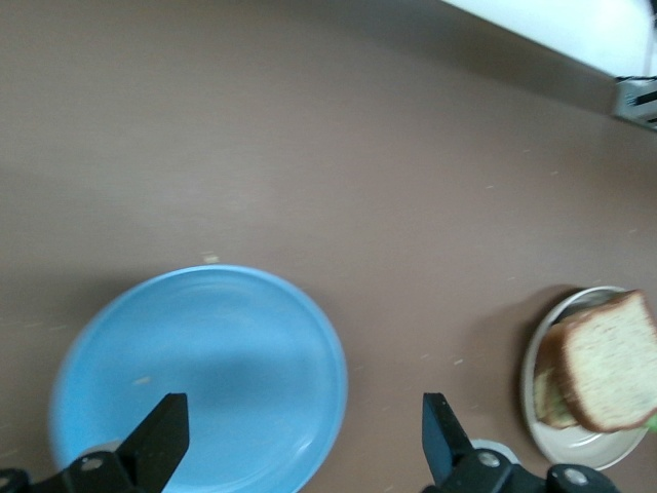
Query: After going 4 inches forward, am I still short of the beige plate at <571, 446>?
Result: yes
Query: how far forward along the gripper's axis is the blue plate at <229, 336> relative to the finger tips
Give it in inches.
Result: about 5.6 inches
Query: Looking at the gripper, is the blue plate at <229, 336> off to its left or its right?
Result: left
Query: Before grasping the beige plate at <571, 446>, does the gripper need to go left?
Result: no
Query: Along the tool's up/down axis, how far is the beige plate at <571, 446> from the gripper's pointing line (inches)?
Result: down: 6.7 inches
